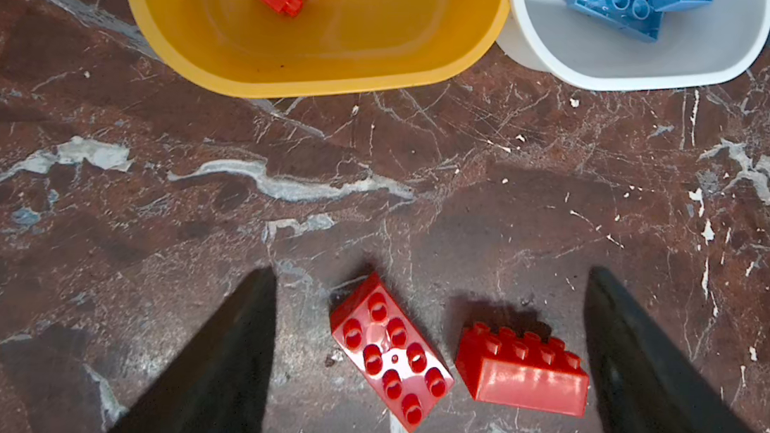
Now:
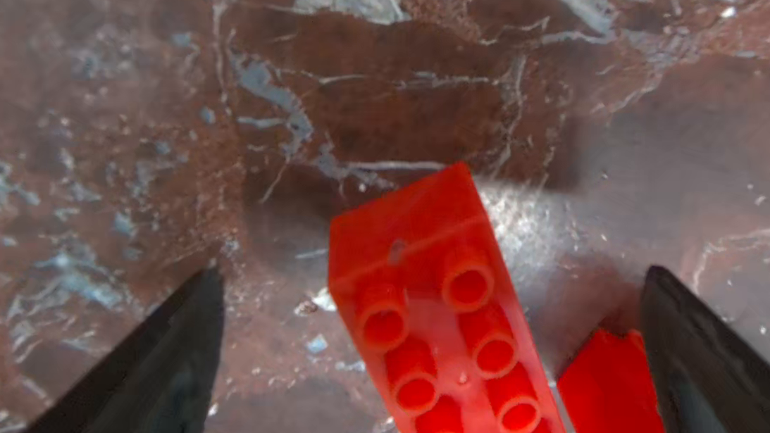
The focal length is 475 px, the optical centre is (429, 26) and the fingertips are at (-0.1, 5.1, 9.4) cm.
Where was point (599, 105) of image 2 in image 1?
[421, 226]
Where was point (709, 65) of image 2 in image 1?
[459, 193]
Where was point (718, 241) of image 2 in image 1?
[500, 265]
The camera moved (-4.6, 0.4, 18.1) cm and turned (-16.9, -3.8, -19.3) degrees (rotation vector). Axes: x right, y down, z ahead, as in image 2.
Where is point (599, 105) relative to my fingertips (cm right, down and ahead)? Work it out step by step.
Match in image 1: (421, 226)
Lens distortion: small
Corrected for the turn = (421, 226) rotated by (16.9, 3.8, 19.3) degrees = (413, 70)
Shift in x = 413 - 599 = -186 px
Pixels from centre = 413 - 429 = -16 px
Depth = (focal length · move right - pixels from centre · move ahead) / shift = (475 · (-4.6) - (-16) · 18.1) / (-186) = (-2185 - (-289.6)) / (-186) = -1895.4 / (-186) = 10.2 cm
Right of the camera = (x - centre x) · depth / focal length = (599 - 429) · 10.2 / 475 = 3.7 cm
Down from the camera = (y - centre y) · depth / focal length = (105 - 26) · 10.2 / 475 = 1.7 cm
From the fingertips = (right, down, depth) - fingertips = (3.7, 1.7, 10.2) - (-0.1, 5.1, 9.4) = (3.8, -3.4, 0.8) cm
Between the fingers? no
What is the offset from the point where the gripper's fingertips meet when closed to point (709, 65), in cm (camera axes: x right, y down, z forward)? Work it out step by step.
Match in image 1: (459, 193)
Lens distortion: small
Corrected for the turn = (459, 193) rotated by (16.9, 3.8, 19.3) degrees = (457, 55)
Shift in x = 457 - 709 = -252 px
Pixels from centre = 457 - 429 = 28 px
Depth = (focal length · move right - pixels from centre · move ahead) / shift = (475 · (-4.6) - 28 · 18.1) / (-252) = (-2185 - 506.8) / (-252) = -2691.8 / (-252) = 10.7 cm
Right of the camera = (x - centre x) · depth / focal length = (709 - 429) · 10.7 / 475 = 6.3 cm
Down from the camera = (y - centre y) · depth / focal length = (65 - 26) · 10.7 / 475 = 0.9 cm
From the fingertips = (right, down, depth) - fingertips = (6.3, 0.9, 10.7) - (-0.1, 5.1, 9.4) = (6.4, -4.2, 1.3) cm
Between the fingers? no
